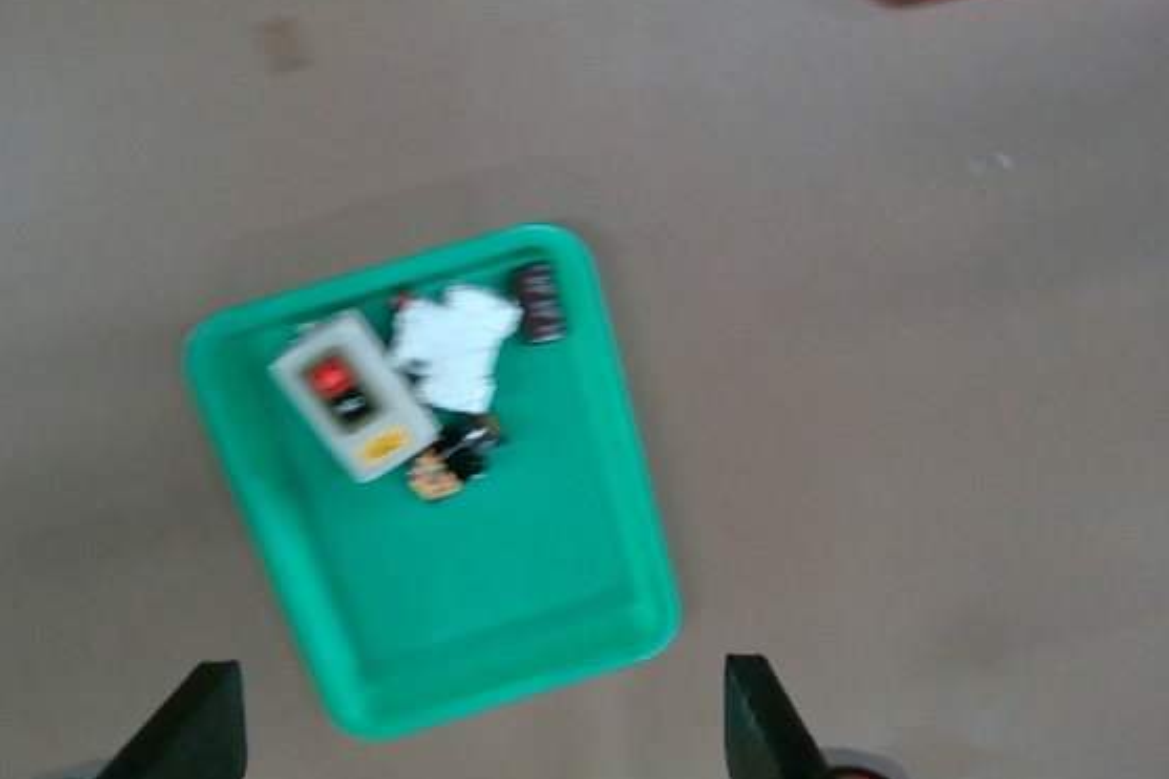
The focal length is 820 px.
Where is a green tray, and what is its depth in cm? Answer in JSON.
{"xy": [521, 586], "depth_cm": 60.8}
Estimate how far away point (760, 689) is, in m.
0.132
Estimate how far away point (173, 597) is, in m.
0.581
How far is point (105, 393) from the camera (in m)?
0.538
